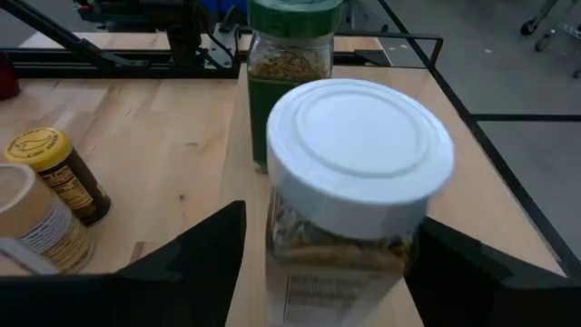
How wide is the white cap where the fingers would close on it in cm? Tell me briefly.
I'd estimate 4.2 cm.

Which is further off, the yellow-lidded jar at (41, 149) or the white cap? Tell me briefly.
The yellow-lidded jar is the farther one.

